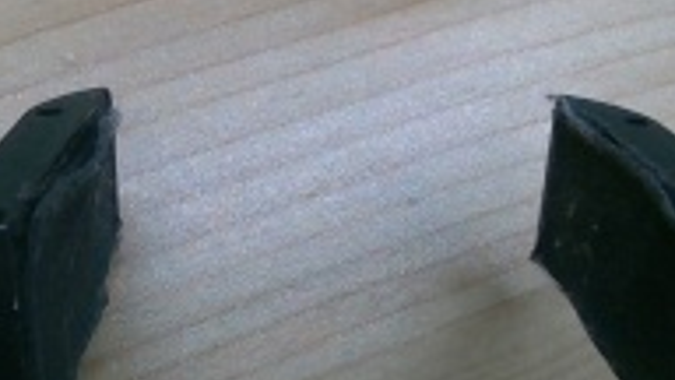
The spot at [174, 262] has a depth from the camera of 11 cm.
Depth comparison of the spot at [659, 318] and the spot at [546, 72]: the farther is the spot at [546, 72].
Looking through the camera, the spot at [595, 251] is about 9 cm away.
Measured in 3D, the distance from the spot at [553, 346] to the spot at [546, 72] is 5 cm.
